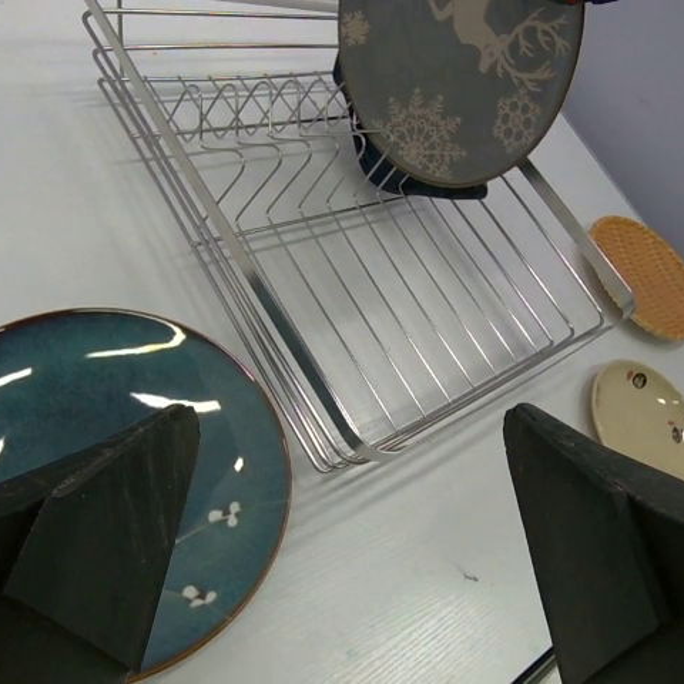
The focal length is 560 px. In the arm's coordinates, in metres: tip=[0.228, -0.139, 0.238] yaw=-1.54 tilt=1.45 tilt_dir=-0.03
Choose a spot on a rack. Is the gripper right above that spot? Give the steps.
Rack: at (386, 312)
Going straight down, the gripper lands at: (208, 560)
Gap right in the picture ~ 0.125 m
Gap up in the picture ~ 0.217 m
Picture right, in the arm's axes = (cos(yaw), sin(yaw)) = (cos(-1.54), sin(-1.54)) = (0.031, -1.000)
Picture up, in the arm's axes = (-sin(yaw), cos(yaw)) = (1.000, 0.031)
Move = gap right * picture right + gap up * picture up = 0.125 * (0.031, -1.000) + 0.217 * (1.000, 0.031) = (0.221, -0.118) m
Target = tip + move = (0.228, -0.139) + (0.221, -0.118) = (0.449, -0.257) m
Length of the move = sqrt(0.221**2 + (-0.118)**2) = 0.251 m
Lined up (within 0.02 m)? 0.251 >= 0.02, so no
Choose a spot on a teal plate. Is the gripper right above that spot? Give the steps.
Teal plate: at (57, 381)
Going straight down, the gripper lands at: (208, 560)
Gap right in the picture ~ -0.104 m
Gap up in the picture ~ 0.095 m
Picture right, in the arm's axes = (cos(yaw), sin(yaw)) = (cos(-1.54), sin(-1.54)) = (0.031, -1.000)
Picture up, in the arm's axes = (-sin(yaw), cos(yaw)) = (1.000, 0.031)
Move = gap right * picture right + gap up * picture up = -0.104 * (0.031, -1.000) + 0.095 * (1.000, 0.031) = (0.092, 0.107) m
Target = tip + move = (0.228, -0.139) + (0.092, 0.107) = (0.320, -0.032) m
Length of the move = sqrt(0.092**2 + 0.107**2) = 0.141 m
Lined up (within 0.02 m)? 0.141 >= 0.02, so no
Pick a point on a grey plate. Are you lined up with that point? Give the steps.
Grey plate: at (456, 81)
Going straight down, the gripper lands at: (208, 560)
Gap right in the picture ~ 0.109 m
Gap up in the picture ~ 0.319 m
Picture right, in the arm's axes = (cos(yaw), sin(yaw)) = (cos(-1.54), sin(-1.54)) = (0.031, -1.000)
Picture up, in the arm's axes = (-sin(yaw), cos(yaw)) = (1.000, 0.031)
Move = gap right * picture right + gap up * picture up = 0.109 * (0.031, -1.000) + 0.319 * (1.000, 0.031) = (0.322, -0.099) m
Target = tip + move = (0.228, -0.139) + (0.322, -0.099) = (0.550, -0.238) m
Length of the move = sqrt(0.322**2 + (-0.099)**2) = 0.337 m
Lined up (within 0.02 m)? 0.337 >= 0.02, so no
